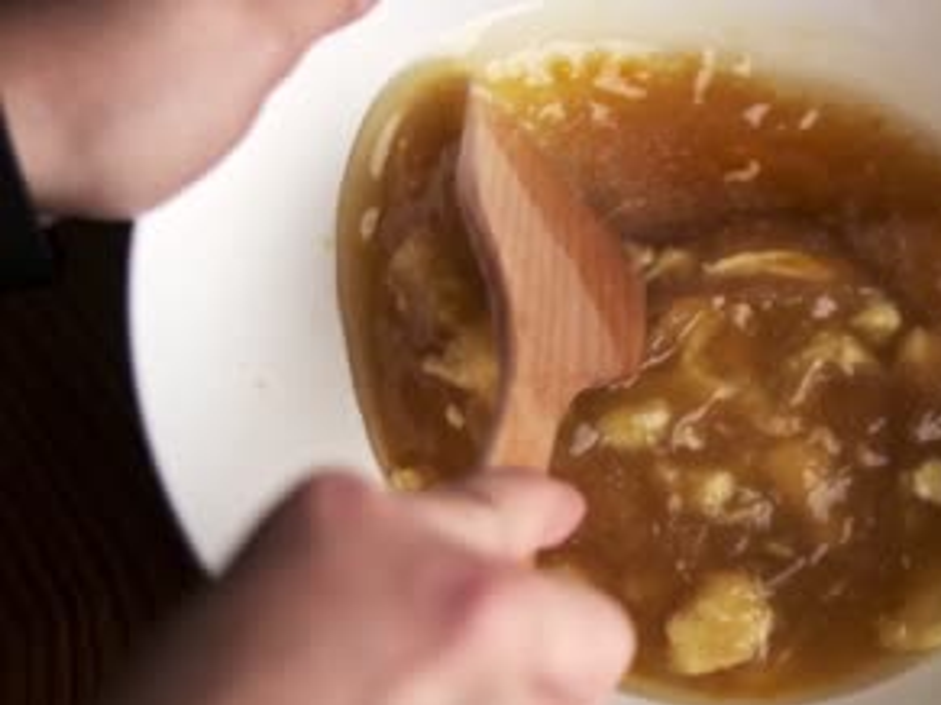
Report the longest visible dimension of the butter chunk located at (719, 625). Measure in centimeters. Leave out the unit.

2.5

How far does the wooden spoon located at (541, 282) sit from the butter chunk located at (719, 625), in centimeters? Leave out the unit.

8.2

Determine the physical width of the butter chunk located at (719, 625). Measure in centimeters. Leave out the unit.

1.8

